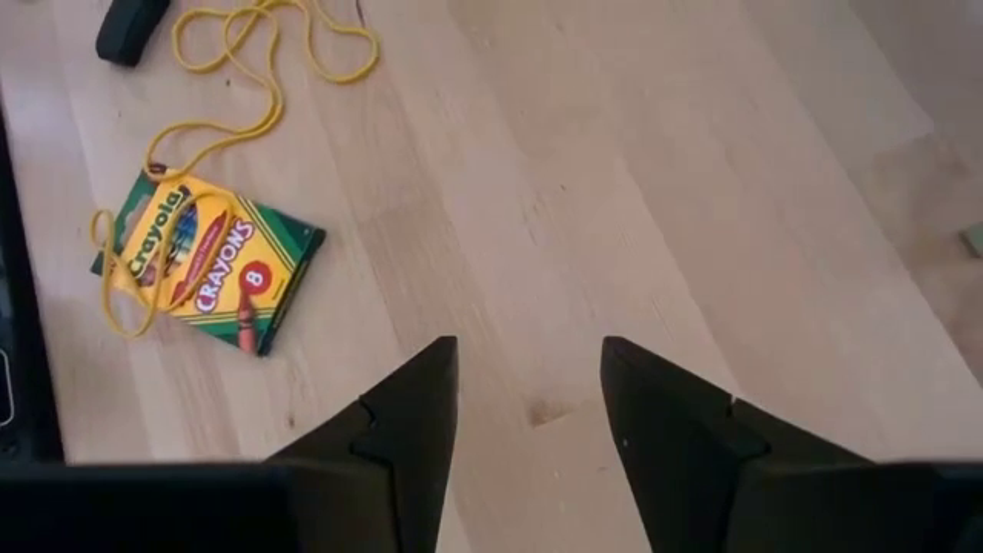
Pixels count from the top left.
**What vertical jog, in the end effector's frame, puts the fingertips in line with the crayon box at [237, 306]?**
Move 4.8 cm down.

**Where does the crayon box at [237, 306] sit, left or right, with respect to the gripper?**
Going by the photo, left.

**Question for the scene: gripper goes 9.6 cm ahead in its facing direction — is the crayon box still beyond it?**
Yes

